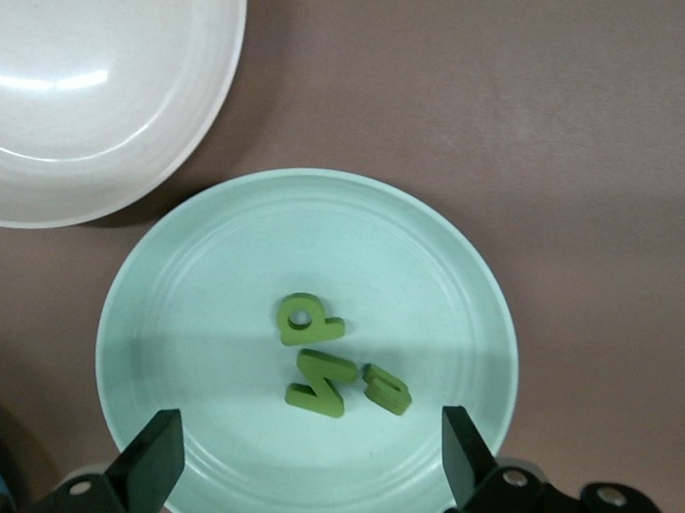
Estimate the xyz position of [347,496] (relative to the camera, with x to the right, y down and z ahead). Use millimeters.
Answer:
(2, 131, 239)

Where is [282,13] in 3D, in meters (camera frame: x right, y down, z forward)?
(-0.028, -0.113, 0.202)

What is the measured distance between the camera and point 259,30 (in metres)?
0.204

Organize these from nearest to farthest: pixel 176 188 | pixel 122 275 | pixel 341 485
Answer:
pixel 122 275, pixel 176 188, pixel 341 485

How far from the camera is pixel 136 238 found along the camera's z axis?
0.224 metres

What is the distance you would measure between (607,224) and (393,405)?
142 millimetres

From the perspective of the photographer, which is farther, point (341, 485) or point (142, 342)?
point (341, 485)

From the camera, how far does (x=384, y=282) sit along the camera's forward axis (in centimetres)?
22.2

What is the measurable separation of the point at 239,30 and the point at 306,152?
0.199ft

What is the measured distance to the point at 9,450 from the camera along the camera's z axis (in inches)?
9.76

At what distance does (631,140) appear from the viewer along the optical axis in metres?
0.212

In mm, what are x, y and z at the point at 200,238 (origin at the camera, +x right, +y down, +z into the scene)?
(-68, -8, 210)

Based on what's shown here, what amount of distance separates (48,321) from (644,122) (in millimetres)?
320

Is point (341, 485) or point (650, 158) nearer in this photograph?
point (650, 158)

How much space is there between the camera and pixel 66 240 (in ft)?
0.735

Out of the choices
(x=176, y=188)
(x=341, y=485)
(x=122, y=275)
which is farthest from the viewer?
(x=341, y=485)

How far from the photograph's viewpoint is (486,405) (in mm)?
218

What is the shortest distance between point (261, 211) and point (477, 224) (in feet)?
0.351

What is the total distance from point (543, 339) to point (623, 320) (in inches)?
1.68

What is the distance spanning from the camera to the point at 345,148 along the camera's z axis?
214 millimetres

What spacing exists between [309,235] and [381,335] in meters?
0.064

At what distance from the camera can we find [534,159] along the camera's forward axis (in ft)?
0.703

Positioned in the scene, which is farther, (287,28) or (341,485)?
(341,485)
